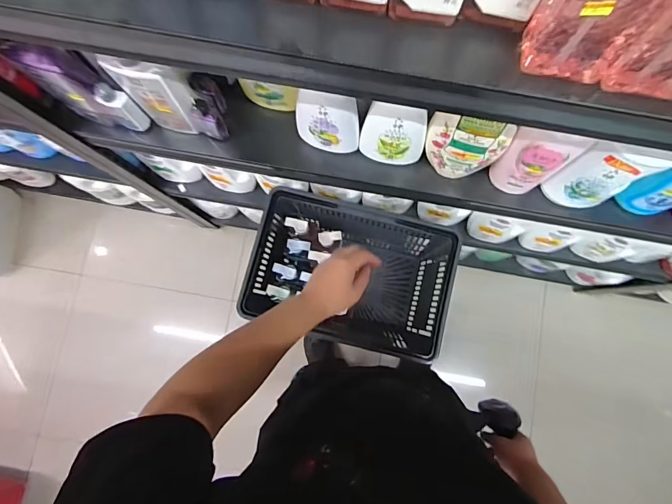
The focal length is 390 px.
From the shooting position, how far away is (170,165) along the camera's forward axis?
1.01 m

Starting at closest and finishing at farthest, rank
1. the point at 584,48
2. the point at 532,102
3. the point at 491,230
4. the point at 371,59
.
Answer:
the point at 584,48 → the point at 532,102 → the point at 371,59 → the point at 491,230

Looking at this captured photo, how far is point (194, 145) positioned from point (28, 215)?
1338 millimetres

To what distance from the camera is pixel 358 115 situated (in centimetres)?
64.6

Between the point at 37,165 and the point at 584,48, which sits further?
the point at 37,165

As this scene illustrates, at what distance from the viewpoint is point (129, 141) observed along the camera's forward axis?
787mm

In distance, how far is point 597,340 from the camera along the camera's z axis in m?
1.74

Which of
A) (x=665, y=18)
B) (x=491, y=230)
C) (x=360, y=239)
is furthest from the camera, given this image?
(x=360, y=239)

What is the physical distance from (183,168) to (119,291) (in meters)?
0.94

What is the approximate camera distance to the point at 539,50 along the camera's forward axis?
0.36 m

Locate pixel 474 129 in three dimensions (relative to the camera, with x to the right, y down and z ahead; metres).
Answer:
(0.199, -0.174, 0.555)

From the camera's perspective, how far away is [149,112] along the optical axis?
706 mm

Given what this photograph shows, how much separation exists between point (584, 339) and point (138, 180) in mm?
1912

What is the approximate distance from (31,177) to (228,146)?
3.697ft

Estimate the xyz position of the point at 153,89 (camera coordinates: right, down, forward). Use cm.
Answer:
(-27.3, -24.5, 60.7)

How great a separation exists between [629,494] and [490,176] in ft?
5.67

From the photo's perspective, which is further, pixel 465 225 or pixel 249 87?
pixel 465 225

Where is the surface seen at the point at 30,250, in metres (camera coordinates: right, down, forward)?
(-1.252, -0.006, 1.680)

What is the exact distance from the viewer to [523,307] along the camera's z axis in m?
1.52

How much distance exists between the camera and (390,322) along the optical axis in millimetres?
1116

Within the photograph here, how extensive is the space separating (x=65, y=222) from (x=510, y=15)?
6.252 ft

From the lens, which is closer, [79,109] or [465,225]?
[79,109]

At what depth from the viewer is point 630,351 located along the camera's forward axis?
1.63 meters
